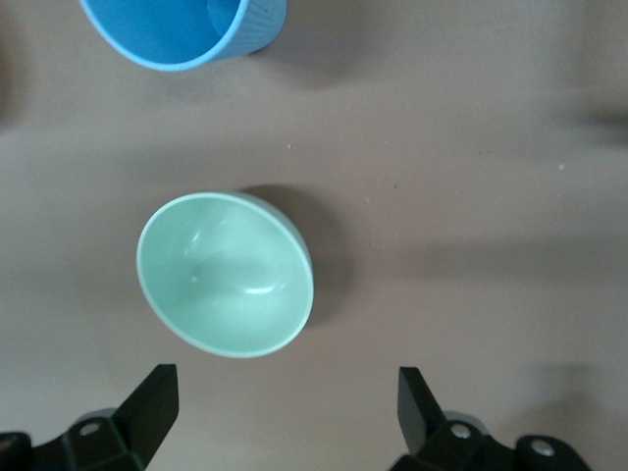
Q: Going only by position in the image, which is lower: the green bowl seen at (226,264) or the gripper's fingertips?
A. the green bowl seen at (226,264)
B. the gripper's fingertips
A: B
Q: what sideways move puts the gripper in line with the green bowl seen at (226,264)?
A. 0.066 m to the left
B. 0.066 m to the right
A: A
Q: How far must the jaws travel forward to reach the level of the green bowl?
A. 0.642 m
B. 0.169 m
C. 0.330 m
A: B
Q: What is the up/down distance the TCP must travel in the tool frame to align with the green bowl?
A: 0.017 m up
